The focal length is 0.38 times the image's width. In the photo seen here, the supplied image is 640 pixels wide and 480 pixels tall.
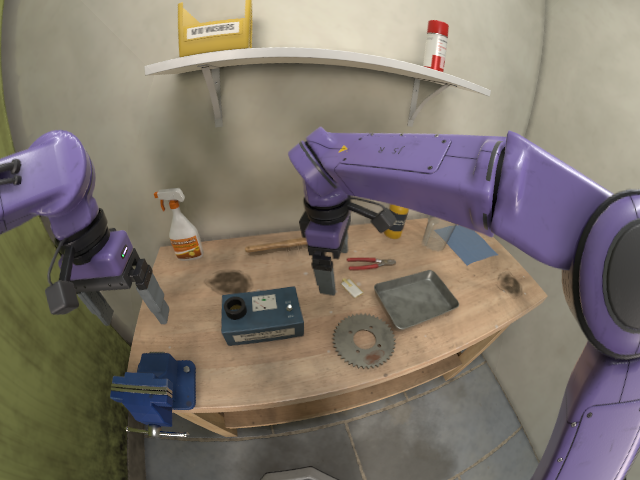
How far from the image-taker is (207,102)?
0.592m

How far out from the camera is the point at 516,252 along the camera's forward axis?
1.119m

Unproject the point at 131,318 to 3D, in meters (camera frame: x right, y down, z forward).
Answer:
(-1.063, 0.443, 1.044)

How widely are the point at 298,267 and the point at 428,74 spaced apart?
0.687 m

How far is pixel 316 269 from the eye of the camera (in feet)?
1.215

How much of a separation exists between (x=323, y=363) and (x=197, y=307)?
39.2 centimetres

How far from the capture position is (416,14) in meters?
0.523

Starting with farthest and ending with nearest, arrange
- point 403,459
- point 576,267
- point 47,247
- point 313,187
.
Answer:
point 403,459 > point 47,247 > point 313,187 > point 576,267

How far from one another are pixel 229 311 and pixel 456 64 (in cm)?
111.5

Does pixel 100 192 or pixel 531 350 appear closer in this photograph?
pixel 100 192

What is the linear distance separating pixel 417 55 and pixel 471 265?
80.9 centimetres

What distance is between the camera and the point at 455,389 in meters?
1.195

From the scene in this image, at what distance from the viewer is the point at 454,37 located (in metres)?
0.584

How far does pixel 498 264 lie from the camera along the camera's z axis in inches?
33.34

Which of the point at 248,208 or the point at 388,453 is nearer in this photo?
the point at 248,208

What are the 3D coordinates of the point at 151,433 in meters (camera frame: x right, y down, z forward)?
(-0.338, 0.388, 0.296)

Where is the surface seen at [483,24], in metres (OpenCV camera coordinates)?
(0.654, -0.862, 0.543)

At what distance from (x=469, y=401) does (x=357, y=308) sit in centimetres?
126.4

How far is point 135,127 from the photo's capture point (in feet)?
1.826

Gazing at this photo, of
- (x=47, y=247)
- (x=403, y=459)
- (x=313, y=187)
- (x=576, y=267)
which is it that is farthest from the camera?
(x=403, y=459)

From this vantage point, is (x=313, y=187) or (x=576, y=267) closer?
(x=576, y=267)

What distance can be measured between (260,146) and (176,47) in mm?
427

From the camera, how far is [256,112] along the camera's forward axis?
655 mm
